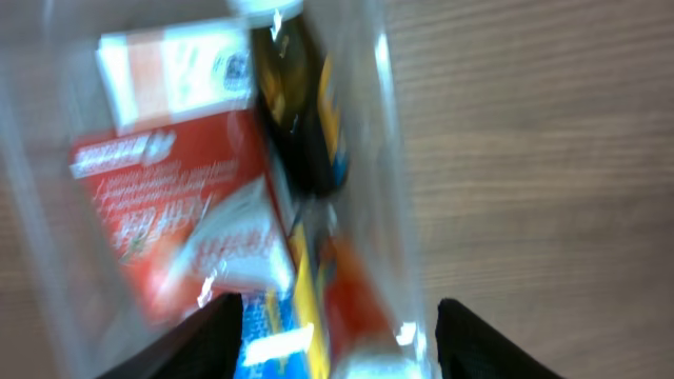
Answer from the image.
Question: Check which of point <240, 283> and point <506, 348> is farther from the camera. Answer in JSON.
Answer: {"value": "point <240, 283>"}

Question: Check which of point <432, 333> and point <269, 352> is farther from the camera. Answer in JSON.
Answer: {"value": "point <432, 333>"}

Question: Check which of point <410, 55> and point <193, 130> is farther from the camera. Answer in JSON.
Answer: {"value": "point <410, 55>"}

